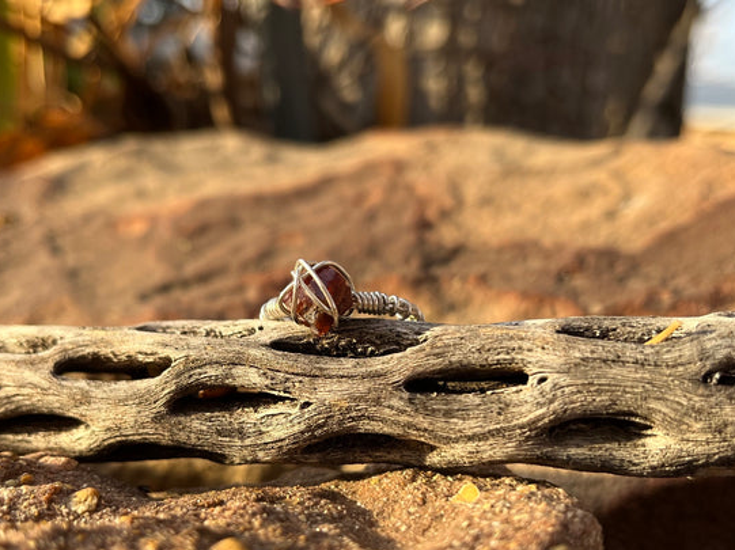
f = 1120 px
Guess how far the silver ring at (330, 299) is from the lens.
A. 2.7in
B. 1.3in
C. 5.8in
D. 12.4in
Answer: C.
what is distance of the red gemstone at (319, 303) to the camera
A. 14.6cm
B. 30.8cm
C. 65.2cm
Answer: A.
